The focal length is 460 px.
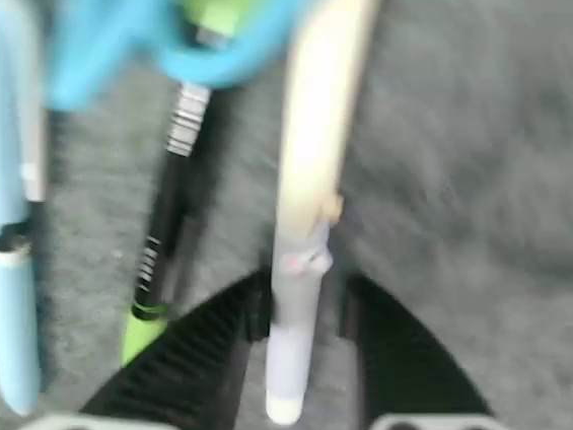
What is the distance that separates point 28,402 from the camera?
0.16 meters

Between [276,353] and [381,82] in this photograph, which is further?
[276,353]

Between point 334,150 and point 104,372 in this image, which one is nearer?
point 334,150

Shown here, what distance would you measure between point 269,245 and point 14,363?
8.8 centimetres

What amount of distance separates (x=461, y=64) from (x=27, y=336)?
13.8 cm

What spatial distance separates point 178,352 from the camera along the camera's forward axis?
9.7cm

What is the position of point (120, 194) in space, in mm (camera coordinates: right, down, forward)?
(-40, -5, 112)

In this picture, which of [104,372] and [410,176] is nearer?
[410,176]

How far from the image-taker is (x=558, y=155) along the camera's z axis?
98 mm

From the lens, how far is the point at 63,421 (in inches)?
2.96

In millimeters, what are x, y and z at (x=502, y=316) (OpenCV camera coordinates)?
(58, 27, 124)

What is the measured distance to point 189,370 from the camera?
0.09 meters

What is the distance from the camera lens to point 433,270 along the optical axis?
118mm

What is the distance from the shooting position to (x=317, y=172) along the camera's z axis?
10.2 cm

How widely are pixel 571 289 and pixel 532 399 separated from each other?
4.4cm

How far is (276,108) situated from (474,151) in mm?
44

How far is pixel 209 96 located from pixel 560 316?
106mm

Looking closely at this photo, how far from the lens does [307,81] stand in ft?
0.30

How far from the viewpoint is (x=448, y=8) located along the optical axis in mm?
84

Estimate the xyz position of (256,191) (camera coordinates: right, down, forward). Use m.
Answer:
(-0.007, -0.006, 0.113)

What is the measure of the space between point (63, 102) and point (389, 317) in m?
0.09
